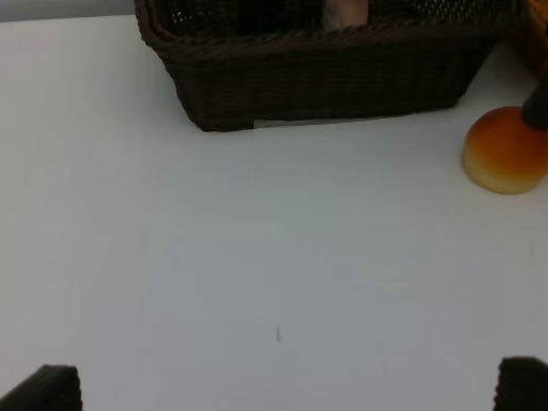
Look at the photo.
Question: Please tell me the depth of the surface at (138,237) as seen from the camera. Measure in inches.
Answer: 18.6 inches

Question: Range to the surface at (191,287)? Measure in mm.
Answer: 446 millimeters

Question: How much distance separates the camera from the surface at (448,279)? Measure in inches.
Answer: 18.1 inches

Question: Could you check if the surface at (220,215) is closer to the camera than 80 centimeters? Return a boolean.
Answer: true

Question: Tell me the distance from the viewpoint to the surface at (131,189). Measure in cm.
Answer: 50.2 centimeters

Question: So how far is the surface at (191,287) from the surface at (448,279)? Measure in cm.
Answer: 17.9 centimeters

